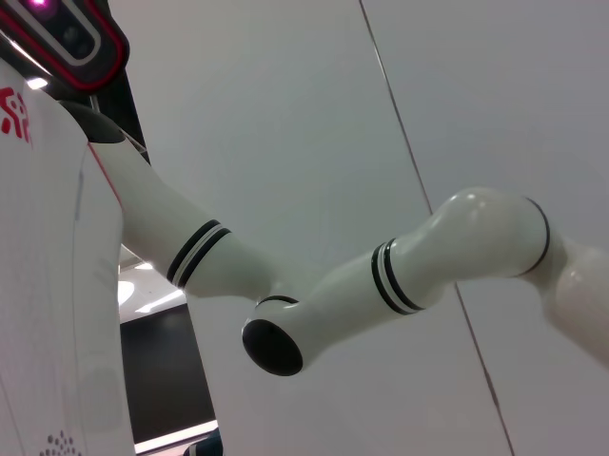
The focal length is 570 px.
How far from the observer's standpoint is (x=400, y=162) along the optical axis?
90.5cm

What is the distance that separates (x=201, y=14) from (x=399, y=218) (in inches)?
19.60

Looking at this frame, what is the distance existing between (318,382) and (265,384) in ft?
0.28

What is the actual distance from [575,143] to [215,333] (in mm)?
626

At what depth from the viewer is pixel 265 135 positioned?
0.96 metres

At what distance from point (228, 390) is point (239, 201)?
306 mm

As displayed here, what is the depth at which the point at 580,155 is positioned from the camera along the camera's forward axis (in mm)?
858

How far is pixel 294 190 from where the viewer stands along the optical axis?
3.072 ft

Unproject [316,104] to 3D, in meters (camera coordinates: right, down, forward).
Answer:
(0.009, -0.206, 0.947)

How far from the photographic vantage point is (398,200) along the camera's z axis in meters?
0.90

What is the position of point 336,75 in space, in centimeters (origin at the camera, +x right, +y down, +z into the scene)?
(4.1, -25.2, 94.4)

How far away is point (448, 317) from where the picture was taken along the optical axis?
2.841 ft

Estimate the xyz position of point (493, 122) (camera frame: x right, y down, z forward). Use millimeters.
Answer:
(279, -164, 886)

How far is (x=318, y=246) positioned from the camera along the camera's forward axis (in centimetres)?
91.2

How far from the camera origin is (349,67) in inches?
37.04

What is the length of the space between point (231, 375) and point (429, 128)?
501 mm

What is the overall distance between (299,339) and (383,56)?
0.57 metres

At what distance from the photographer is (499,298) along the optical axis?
2.811 feet
